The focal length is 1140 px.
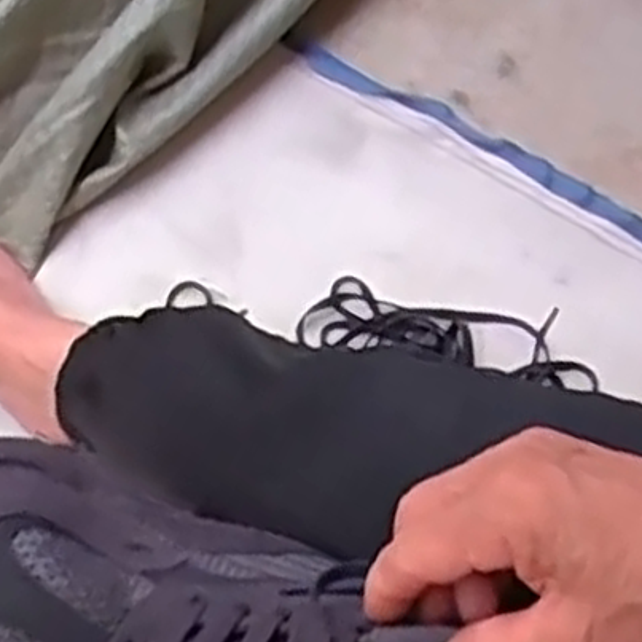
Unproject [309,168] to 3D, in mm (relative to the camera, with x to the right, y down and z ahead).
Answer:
(-9, -119, 882)

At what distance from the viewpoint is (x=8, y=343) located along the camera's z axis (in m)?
0.753

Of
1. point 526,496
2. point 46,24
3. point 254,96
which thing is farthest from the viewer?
point 254,96

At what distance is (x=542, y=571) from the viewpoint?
332mm

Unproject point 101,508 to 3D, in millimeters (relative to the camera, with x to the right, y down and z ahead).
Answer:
(-78, 66, 425)

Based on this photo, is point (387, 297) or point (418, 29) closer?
point (387, 297)

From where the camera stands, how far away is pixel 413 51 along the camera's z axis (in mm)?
919

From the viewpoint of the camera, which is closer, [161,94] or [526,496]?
[526,496]

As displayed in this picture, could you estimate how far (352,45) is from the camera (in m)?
0.918

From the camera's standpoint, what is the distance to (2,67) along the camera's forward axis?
0.813m

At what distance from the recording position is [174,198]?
34.39 inches

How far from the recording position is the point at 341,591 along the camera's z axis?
0.400 m

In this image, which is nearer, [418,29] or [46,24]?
[46,24]

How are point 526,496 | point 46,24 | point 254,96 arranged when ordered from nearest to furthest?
point 526,496, point 46,24, point 254,96

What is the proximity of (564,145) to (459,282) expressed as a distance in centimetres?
15.1

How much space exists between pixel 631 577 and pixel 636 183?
2.005ft

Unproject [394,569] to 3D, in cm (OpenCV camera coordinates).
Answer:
(2.3, 7.5, 35.7)

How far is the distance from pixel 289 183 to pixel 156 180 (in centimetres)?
10.1

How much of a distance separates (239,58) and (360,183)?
0.141m

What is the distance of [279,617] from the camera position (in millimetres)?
380

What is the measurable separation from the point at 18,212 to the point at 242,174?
0.168 m

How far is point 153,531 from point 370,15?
612 mm

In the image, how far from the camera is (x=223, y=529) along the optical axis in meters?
0.449
